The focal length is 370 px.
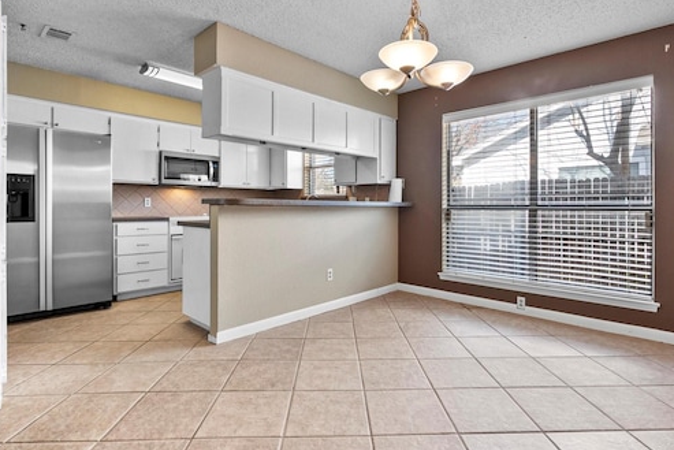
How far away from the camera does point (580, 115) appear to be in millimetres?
3204

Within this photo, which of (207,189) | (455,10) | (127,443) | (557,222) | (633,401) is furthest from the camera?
(207,189)

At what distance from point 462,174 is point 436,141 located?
504 millimetres

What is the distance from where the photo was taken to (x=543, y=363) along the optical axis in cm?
247

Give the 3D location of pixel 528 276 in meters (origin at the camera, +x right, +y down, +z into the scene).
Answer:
(1.85, 0.50, 3.57)

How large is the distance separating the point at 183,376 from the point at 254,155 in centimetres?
377

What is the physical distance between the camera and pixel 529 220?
11.7 ft

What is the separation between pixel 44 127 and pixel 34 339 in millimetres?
1939

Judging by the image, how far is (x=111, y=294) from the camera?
3.96 m

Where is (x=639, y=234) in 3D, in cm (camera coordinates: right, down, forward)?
(242, 7, 293)

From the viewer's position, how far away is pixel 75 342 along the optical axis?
2.91 meters

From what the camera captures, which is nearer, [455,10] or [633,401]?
[633,401]

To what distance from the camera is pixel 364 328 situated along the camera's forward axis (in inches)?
125

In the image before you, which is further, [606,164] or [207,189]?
[207,189]

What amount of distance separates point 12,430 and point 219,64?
99.6 inches

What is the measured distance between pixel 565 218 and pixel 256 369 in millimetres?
2902

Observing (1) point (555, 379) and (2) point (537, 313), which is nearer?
(1) point (555, 379)

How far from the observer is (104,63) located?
3.74 m

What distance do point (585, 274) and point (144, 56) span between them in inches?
176

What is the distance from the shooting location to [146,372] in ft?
7.75

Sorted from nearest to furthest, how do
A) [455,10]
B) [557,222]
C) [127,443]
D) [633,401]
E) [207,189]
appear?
[127,443] < [633,401] < [455,10] < [557,222] < [207,189]

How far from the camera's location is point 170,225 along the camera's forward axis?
462cm

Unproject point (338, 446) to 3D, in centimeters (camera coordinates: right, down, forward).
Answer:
(1, 94, 161)
